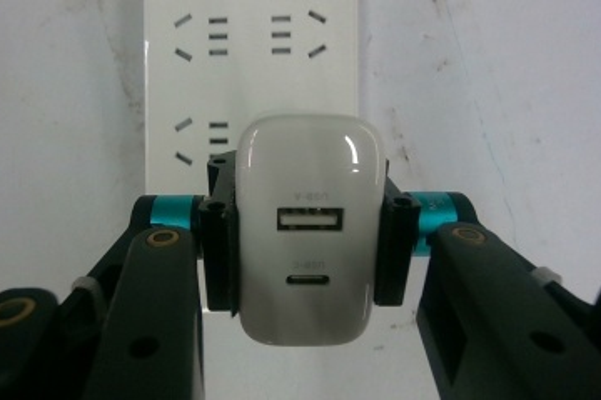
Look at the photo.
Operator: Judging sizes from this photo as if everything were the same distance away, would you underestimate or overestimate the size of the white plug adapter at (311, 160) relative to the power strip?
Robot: Overestimate
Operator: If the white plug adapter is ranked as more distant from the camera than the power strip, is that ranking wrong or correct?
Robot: Wrong
